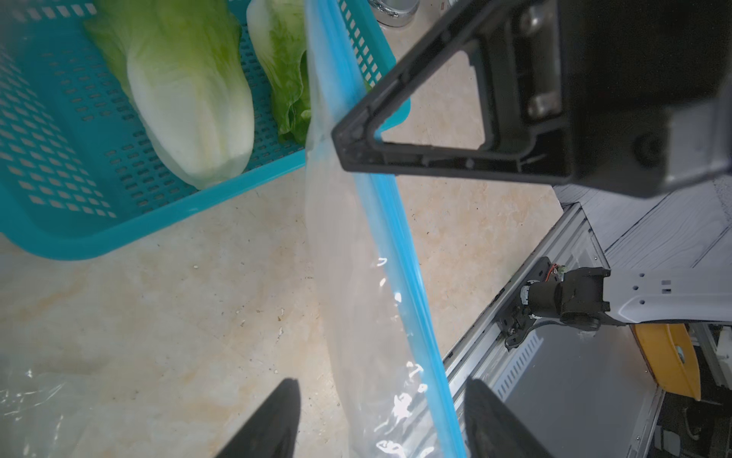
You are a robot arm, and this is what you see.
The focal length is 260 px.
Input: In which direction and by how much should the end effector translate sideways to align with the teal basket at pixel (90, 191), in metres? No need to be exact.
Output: left 0.25 metres
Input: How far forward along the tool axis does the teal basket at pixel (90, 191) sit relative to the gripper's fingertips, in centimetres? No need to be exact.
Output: 16 centimetres
